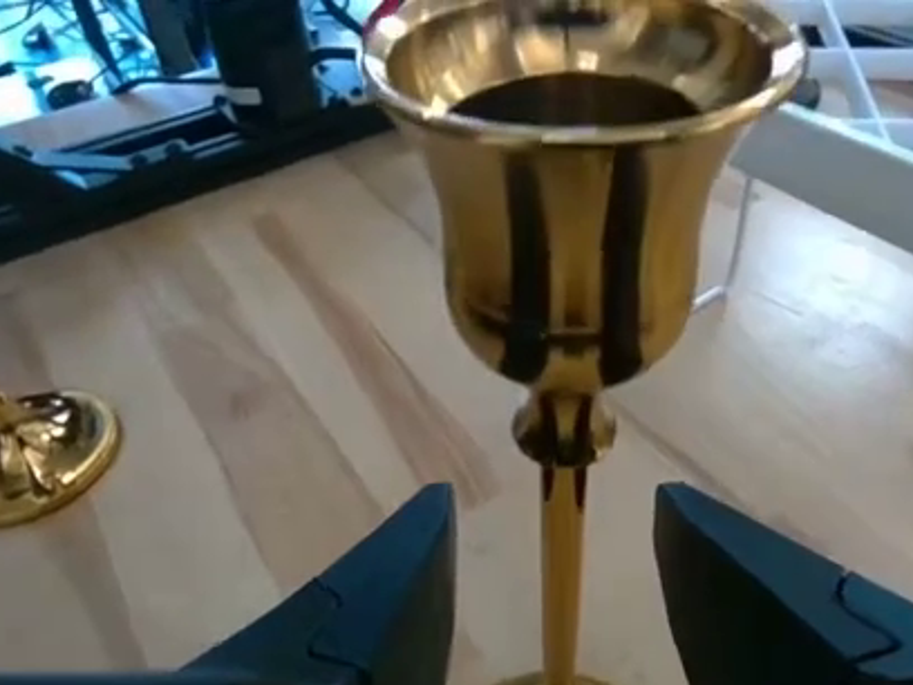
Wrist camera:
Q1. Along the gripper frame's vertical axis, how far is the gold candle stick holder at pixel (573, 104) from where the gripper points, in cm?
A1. up: 5.8

